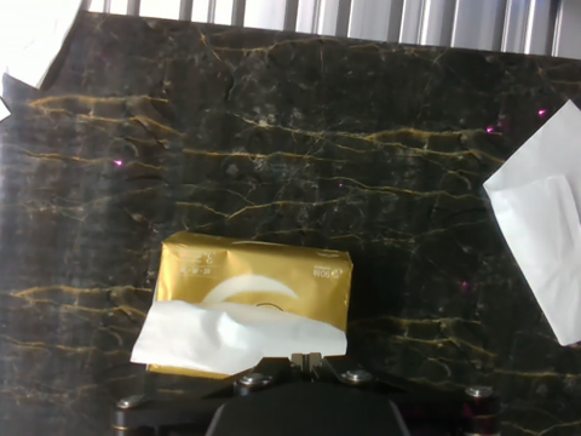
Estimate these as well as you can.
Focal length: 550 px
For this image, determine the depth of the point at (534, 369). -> 42.3 centimetres
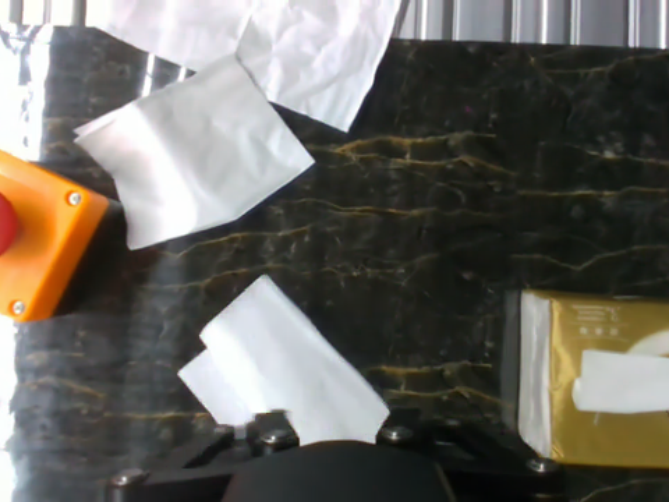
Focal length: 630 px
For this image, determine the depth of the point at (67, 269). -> 35.4 centimetres
